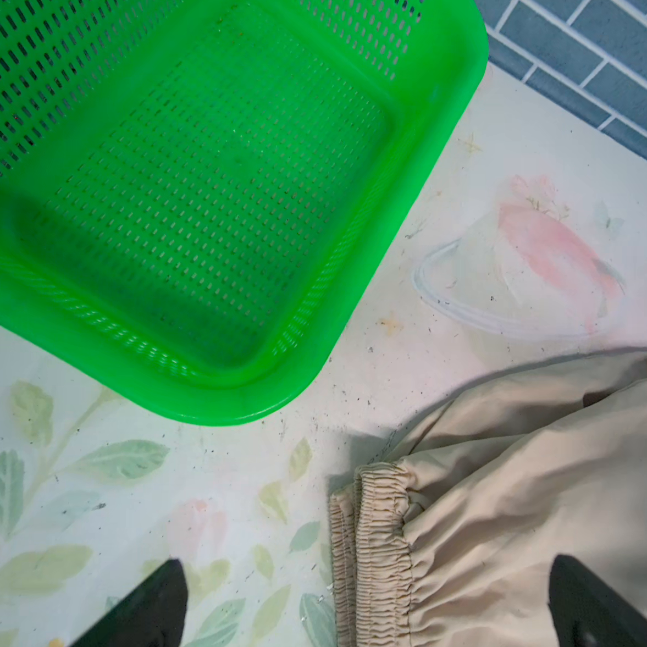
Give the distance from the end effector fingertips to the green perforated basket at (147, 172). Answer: 32.2cm
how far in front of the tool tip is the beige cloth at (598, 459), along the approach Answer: 19.8cm
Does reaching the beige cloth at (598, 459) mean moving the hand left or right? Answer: right
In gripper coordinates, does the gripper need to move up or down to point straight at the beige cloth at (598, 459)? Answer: down
